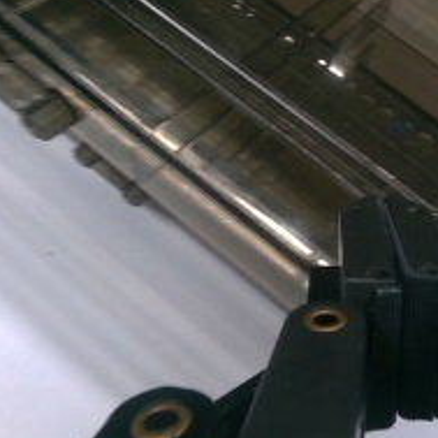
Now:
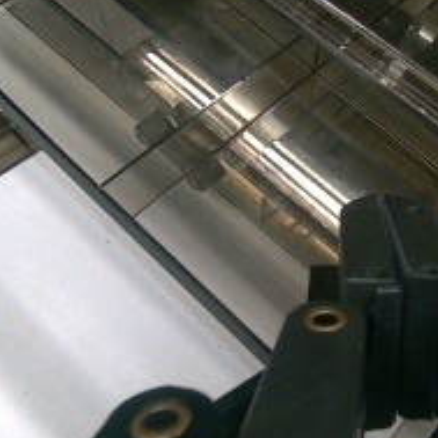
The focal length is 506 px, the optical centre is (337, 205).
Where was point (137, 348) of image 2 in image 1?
[79, 345]
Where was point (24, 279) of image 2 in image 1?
out of view
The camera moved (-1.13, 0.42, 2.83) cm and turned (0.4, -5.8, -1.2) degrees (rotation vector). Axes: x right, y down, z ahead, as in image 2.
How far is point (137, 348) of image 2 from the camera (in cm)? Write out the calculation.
Same point in image 1: (79, 345)
Lens distortion: small
With the camera's turn undone = (79, 345) rotated by (-0.4, 5.8, 1.2) degrees = (137, 338)
Parallax in y = 338 - 348 = -10 px
Pixels from centre = 338 - 205 = 133 px
Depth = (focal length · move down - pixels from centre · move ahead) / parallax = (506 · 0.42 - 133 · 2.83) / (-10) = (212.52 - 376.39) / (-10) = -163.87 / (-10) = 16.4 cm
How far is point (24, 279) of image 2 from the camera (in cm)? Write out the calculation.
Same point in image 1: out of view, so can't triangulate
Depth ≈ 17.1 cm
